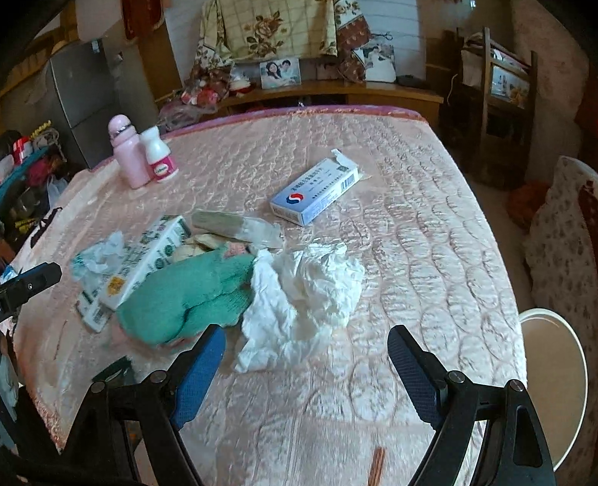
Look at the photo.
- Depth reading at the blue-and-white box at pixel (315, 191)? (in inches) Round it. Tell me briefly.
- Maybe 10 in.
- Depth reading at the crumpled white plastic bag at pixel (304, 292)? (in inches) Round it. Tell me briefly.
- Maybe 6 in.
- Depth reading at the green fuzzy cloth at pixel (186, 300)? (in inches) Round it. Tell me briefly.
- Maybe 6 in.
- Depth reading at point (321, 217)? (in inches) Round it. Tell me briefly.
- Maybe 10 in.
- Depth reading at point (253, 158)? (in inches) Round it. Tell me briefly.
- Maybe 15 in.
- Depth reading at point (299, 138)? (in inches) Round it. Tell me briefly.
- Maybe 16 in.
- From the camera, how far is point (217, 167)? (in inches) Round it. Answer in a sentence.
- Its depth is about 15 in.
